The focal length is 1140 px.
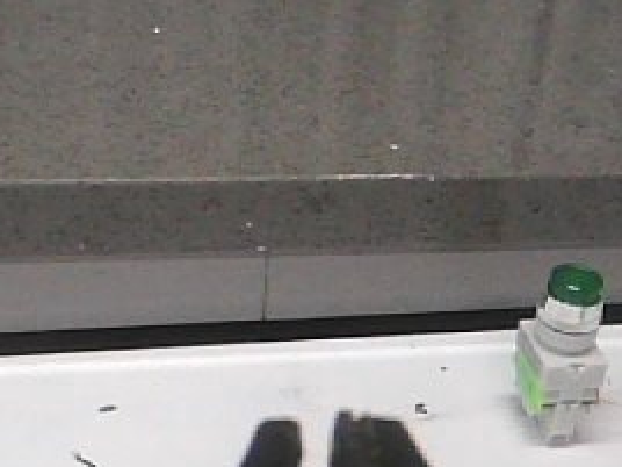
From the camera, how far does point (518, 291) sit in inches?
23.70

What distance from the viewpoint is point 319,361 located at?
570 mm

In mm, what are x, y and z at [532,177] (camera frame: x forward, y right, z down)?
(551, 108, -27)

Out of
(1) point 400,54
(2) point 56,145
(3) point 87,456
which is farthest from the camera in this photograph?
(1) point 400,54

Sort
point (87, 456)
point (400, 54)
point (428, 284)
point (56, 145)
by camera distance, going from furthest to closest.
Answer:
point (400, 54) → point (428, 284) → point (56, 145) → point (87, 456)

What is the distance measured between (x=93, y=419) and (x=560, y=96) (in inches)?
12.31

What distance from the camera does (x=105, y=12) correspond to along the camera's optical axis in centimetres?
70.9

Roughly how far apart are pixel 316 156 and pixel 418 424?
13.7cm

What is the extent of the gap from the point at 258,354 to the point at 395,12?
284mm

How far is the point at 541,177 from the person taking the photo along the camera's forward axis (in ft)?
1.809

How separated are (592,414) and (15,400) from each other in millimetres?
273

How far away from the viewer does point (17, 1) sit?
0.714 metres

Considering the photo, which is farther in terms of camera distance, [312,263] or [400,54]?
[400,54]

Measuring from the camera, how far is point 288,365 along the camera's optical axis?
0.565 meters

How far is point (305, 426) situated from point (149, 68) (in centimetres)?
23.0

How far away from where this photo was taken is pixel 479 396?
0.552 m

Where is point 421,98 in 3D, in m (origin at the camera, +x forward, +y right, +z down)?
(0.626, 0.061, -0.074)

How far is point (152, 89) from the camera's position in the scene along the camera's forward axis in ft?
2.004

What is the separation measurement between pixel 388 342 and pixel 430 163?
9.8 centimetres

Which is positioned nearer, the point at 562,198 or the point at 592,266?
the point at 562,198

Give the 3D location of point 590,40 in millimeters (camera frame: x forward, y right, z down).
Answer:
(725, 179, -123)

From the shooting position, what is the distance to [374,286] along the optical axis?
1.915 feet

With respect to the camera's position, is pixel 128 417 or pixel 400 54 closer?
pixel 128 417
